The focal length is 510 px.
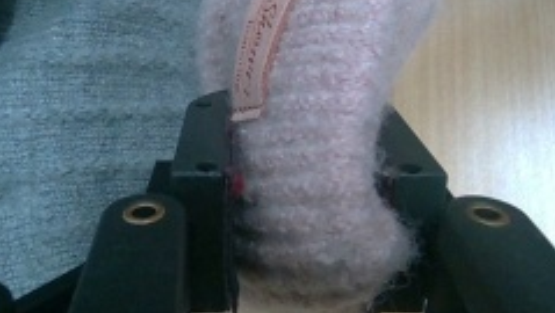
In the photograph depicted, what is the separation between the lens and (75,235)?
11.2 cm

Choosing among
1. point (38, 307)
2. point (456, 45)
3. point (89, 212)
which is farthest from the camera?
point (456, 45)

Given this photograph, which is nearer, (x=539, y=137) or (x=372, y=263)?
(x=372, y=263)

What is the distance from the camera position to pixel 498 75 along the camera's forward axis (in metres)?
0.244

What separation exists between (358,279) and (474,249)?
21mm

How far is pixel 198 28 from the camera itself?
0.142m

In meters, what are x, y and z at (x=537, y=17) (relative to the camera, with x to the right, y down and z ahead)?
(0.126, -0.068, 0.249)

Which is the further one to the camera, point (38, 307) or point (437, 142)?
point (437, 142)

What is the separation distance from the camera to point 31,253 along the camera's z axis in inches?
4.28

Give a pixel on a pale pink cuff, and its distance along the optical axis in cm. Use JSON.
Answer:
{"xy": [328, 15], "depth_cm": 9.3}

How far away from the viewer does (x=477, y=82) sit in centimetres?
24.4

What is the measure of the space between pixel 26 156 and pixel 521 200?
196 millimetres

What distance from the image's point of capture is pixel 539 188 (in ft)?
0.737

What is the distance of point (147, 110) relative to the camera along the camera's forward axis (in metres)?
0.132

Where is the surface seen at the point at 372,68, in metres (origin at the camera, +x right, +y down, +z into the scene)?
(0.017, -0.016, 0.089)

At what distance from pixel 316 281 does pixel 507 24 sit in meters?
0.213

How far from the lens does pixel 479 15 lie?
0.837ft

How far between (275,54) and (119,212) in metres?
0.043
